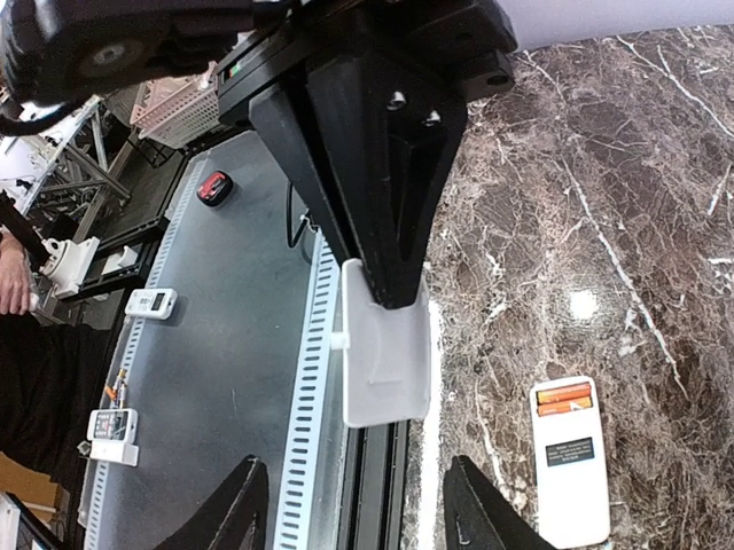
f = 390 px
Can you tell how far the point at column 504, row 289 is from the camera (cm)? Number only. 35.2
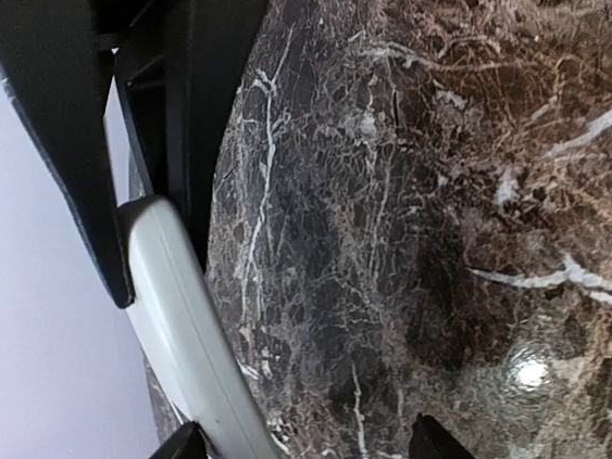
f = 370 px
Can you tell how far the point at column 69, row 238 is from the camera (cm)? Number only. 51.0
